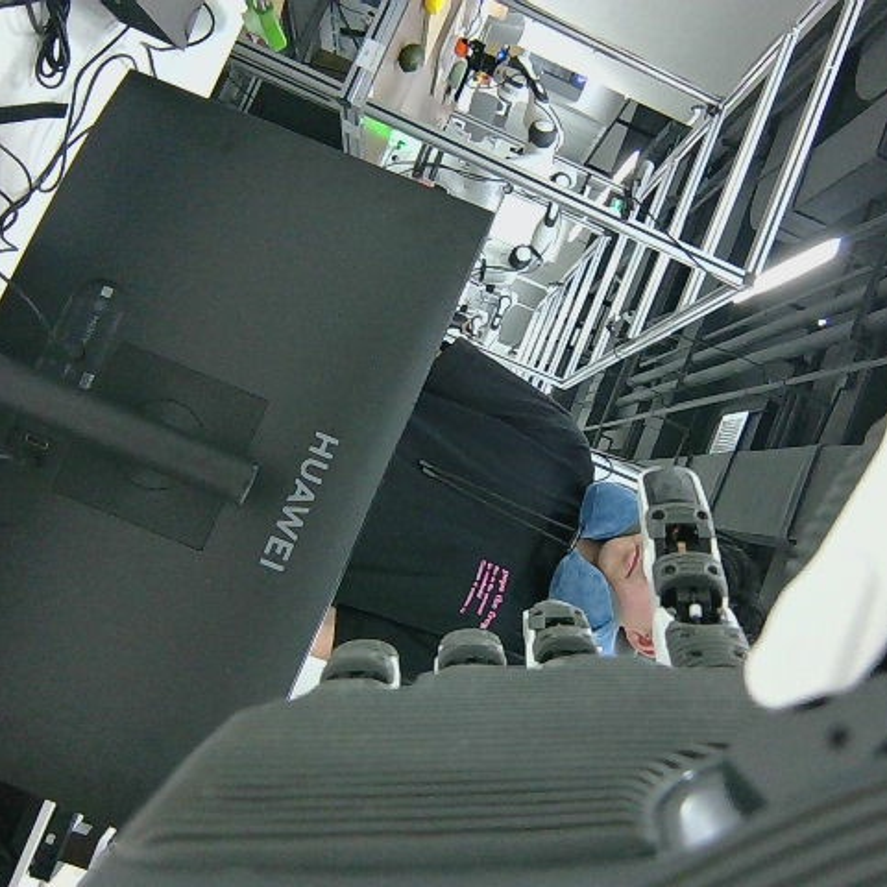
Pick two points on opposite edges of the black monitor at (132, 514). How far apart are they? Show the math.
Real size ≈ 52.1 cm
Opposite edges: (15, 784), (298, 137)
Size in pixels = √((298 - 15)² + (784 - 137)²) = 706 px
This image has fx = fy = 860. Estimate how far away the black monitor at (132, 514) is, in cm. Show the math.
Distance from the camera = focal length × real size / size in pixels = 860 × 52.1 / 706 = 63.5 cm
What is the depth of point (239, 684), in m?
0.622
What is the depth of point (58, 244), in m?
0.649
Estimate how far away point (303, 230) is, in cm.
66.1
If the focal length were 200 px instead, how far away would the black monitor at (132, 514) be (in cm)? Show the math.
Distance from the camera = focal length × real size / size in pixels = 200 × 52.1 / 706 = 14.8 cm
